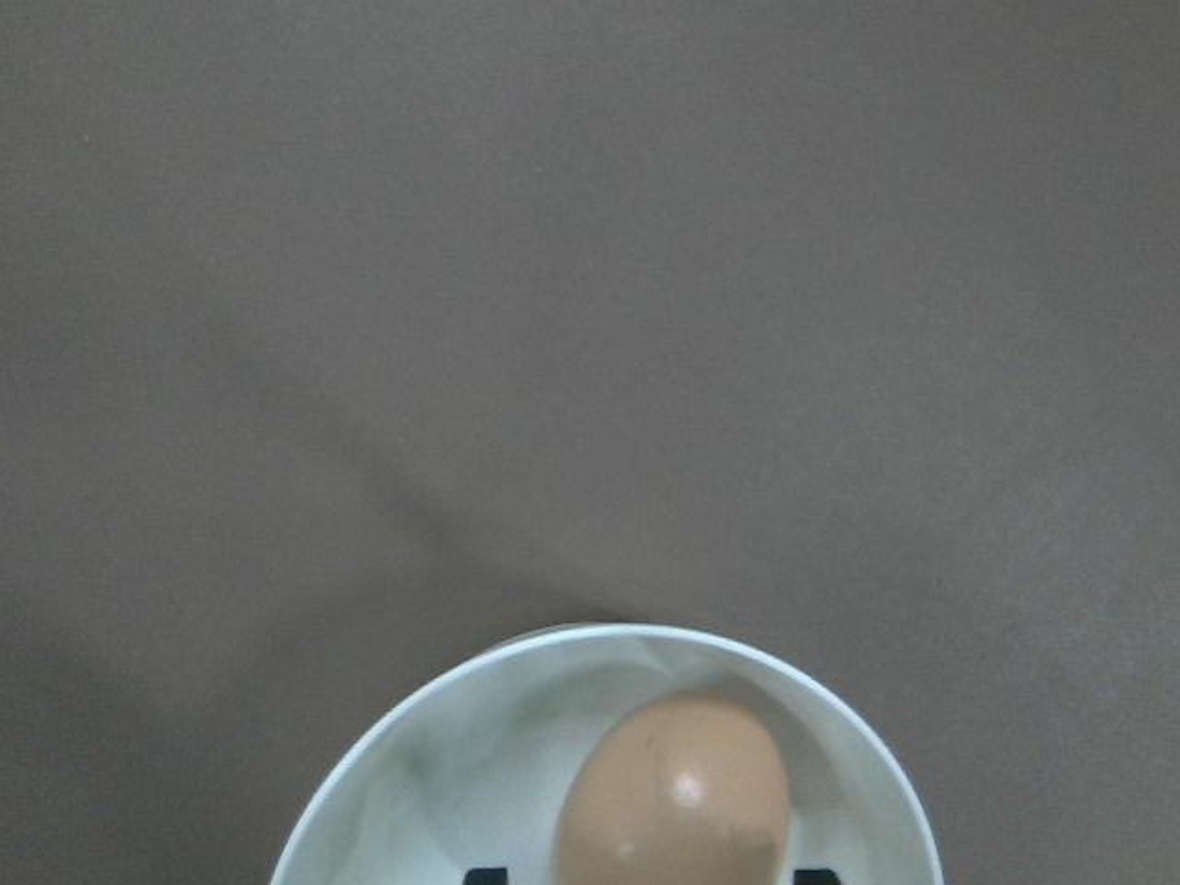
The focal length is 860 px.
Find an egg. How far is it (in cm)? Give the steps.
Location: (677, 795)
Edges: (572, 789), (788, 789)
Apparent span = 788 - 572 = 216 px
True span ~ 4.1 cm
Depth = focal length * true span / apparent span = 860 * 4.1 / 216 = 16.3 cm
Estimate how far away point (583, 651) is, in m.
0.180
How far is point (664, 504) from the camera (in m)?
0.189
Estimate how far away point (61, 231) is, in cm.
17.1
